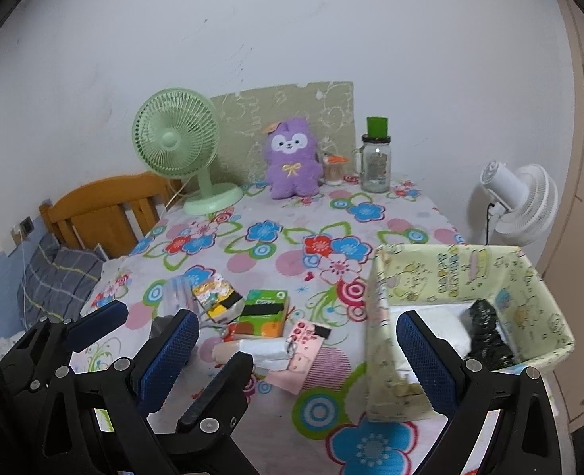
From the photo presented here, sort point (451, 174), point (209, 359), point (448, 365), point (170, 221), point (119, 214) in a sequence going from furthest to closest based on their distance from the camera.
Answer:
1. point (119, 214)
2. point (451, 174)
3. point (170, 221)
4. point (209, 359)
5. point (448, 365)

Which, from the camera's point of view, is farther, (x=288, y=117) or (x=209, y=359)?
(x=288, y=117)

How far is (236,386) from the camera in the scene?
8.8cm

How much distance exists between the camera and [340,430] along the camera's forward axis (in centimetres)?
17.3

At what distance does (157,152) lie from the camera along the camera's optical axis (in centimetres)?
46.0

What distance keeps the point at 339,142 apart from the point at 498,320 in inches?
23.56

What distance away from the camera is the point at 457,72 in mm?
486

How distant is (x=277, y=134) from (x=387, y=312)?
1.807 feet

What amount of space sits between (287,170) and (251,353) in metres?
0.448

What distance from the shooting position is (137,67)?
0.523 meters

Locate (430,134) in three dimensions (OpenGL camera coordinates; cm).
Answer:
(42.2, 31.7, -61.4)

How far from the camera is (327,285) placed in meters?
0.342

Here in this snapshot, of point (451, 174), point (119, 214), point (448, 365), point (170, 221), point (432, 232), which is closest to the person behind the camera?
point (448, 365)

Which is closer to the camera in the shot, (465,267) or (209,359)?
(465,267)

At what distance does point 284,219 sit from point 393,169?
1.324 feet

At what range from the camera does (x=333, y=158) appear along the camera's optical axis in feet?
1.979

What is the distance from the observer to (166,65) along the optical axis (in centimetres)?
53.3

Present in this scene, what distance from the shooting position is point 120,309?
0.140 m

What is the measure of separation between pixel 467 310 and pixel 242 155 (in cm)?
67.8

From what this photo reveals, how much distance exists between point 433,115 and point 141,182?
3.160ft

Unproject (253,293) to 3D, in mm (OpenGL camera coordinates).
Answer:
(-50, -73, -310)

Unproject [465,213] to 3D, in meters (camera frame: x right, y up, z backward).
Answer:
(0.643, 0.093, -0.741)

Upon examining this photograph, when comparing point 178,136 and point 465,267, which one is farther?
point 178,136
